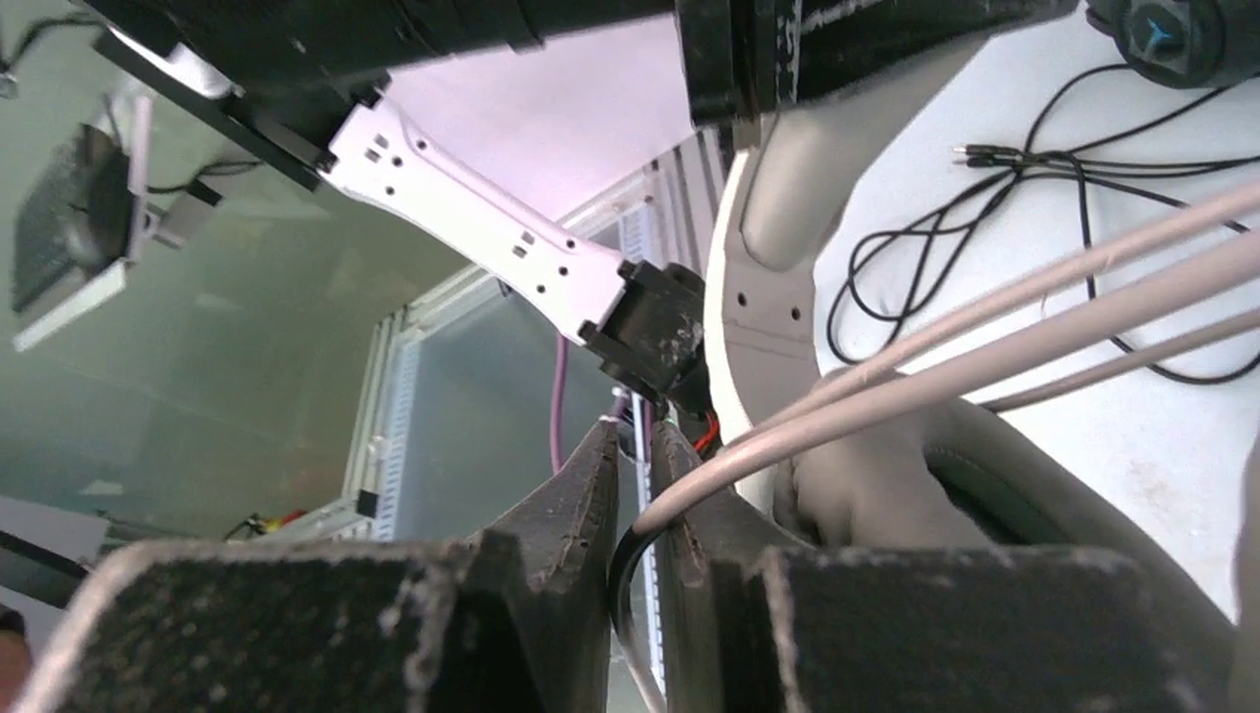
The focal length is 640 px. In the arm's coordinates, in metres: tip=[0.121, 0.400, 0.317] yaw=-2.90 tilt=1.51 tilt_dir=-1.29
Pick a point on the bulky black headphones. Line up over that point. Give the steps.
Bulky black headphones: pixel (1187, 40)
Spot straight below the gripper: (967, 643)
Gap right in the image ≈ 0.217 m
Gap up in the image ≈ 0.281 m
Image right, in the arm's axes = (cos(yaw), sin(yaw)) = (cos(-2.90), sin(-2.90)) = (-0.971, -0.239)
Image up, in the arm's axes = (-sin(yaw), cos(yaw)) = (0.239, -0.971)
Move = gap right × image right + gap up × image up = 0.217 × (-0.971, -0.239) + 0.281 × (0.239, -0.971) = (-0.144, -0.325) m
Goal = tip + move = (0.121, 0.400) + (-0.144, -0.325) = (-0.023, 0.075) m
Length of the move = √((-0.144)² + (-0.325)²) = 0.355 m
Lined up before moving (within 0.02 m)? 0.355 ≥ 0.02, so no
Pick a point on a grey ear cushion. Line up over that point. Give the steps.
Grey ear cushion: pixel (864, 489)
Spot straight below the gripper: (967, 643)
Gap right in the image ≈ 0.049 m (measured parallel to the ground, though from here the point appears left of the landing spot)
Gap up in the image ≈ -0.026 m (measured parallel to the ground, though from here the point appears above the landing spot)
Image right, in the arm's axes = (cos(yaw), sin(yaw)) = (cos(-2.90), sin(-2.90)) = (-0.971, -0.239)
Image up, in the arm's axes = (-sin(yaw), cos(yaw)) = (0.239, -0.971)
Move = gap right × image right + gap up × image up = 0.049 × (-0.971, -0.239) + (-0.026) × (0.239, -0.971) = (-0.054, 0.014) m
Goal = tip + move = (0.121, 0.400) + (-0.054, 0.014) = (0.067, 0.414) m
Length of the move = √((-0.054)² + 0.014²) = 0.056 m
Lined up before moving (within 0.02 m)? 0.056 ≥ 0.02, so no
